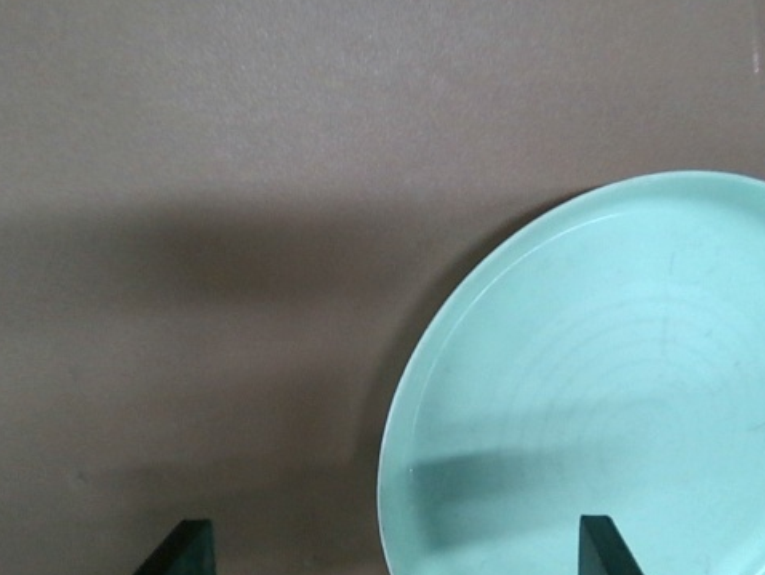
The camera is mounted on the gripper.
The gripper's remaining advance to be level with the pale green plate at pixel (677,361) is 4 cm.
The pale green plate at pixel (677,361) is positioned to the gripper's right.
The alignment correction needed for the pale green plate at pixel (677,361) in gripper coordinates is 9 cm right and 4 cm up.
